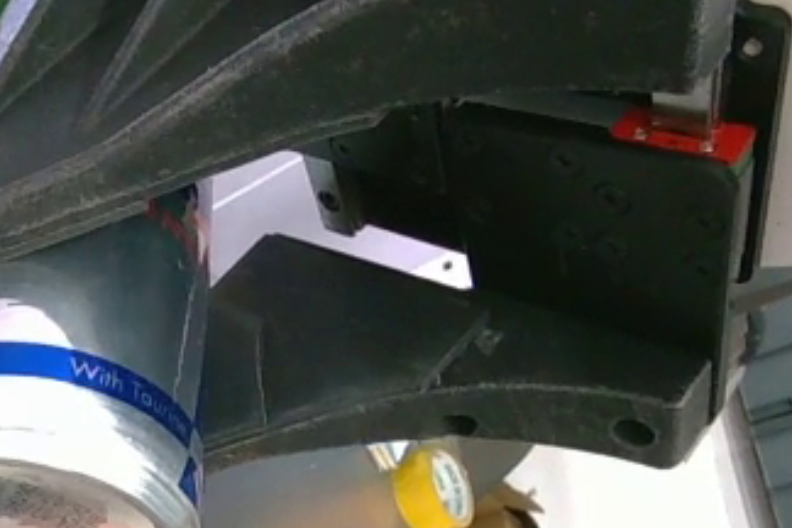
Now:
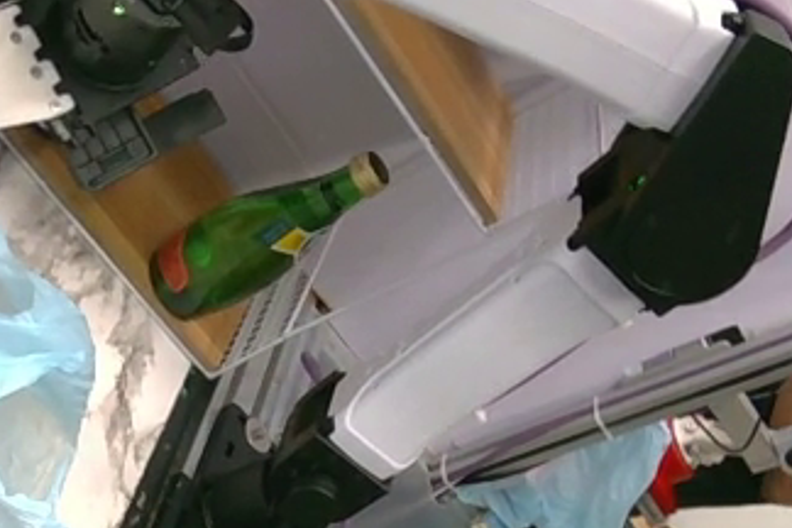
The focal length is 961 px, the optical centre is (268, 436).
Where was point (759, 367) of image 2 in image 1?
hidden
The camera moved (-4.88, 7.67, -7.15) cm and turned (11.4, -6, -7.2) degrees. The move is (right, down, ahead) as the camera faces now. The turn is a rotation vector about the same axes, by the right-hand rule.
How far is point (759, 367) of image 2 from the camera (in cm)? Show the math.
Match in image 1: hidden, so can't triangulate
Estimated depth ≈ 81.5 cm
